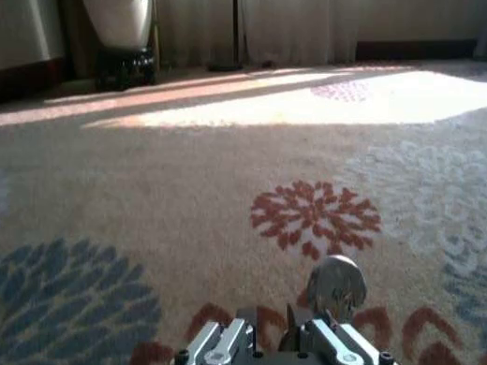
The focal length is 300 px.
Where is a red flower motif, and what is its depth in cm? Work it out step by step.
Position in the image: (315, 218)
Edge pixels: (254, 199), (372, 236)
Size in the image = √((372 - 254)² + (236 - 199)²) = 124 px
True size ≈ 19.8 cm
Depth = focal length · true size / size in the image = 300 · 19.8 / 124 = 47.9 cm
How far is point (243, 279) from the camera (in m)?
0.372
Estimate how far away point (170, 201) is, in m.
0.538
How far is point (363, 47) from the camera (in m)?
2.016
